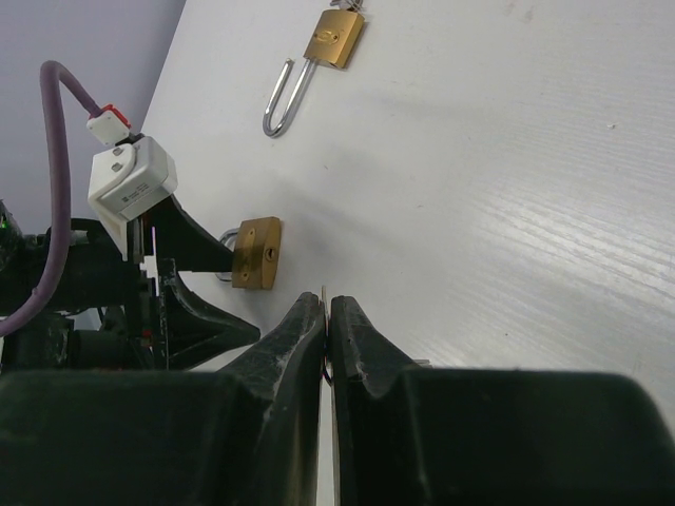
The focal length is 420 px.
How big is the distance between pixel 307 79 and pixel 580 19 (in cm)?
24.0

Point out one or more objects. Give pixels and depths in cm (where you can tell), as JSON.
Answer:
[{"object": "long shackle", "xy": [285, 101], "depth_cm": 42.0}, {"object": "thin key", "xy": [325, 295]}]

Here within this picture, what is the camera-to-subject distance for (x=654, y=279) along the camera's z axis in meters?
0.185

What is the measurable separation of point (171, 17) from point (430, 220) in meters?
0.670

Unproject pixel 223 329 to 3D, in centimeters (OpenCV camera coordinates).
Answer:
(-8.5, 6.1, 31.5)

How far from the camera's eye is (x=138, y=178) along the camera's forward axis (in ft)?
0.787

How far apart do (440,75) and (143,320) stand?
274 mm

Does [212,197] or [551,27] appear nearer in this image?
[551,27]

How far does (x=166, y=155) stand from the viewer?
0.264 meters

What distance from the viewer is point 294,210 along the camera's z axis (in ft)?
1.229

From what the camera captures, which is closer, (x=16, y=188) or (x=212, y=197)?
(x=212, y=197)

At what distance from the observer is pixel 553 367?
207 millimetres

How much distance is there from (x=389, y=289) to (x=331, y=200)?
0.098 metres

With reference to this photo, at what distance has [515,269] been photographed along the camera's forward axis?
22.9 centimetres

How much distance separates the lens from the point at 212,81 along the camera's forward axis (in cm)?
55.0

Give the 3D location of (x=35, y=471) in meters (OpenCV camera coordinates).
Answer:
(-0.021, 0.015, 0.028)

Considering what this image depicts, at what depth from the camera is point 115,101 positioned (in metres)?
0.704

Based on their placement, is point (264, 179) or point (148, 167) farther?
point (264, 179)
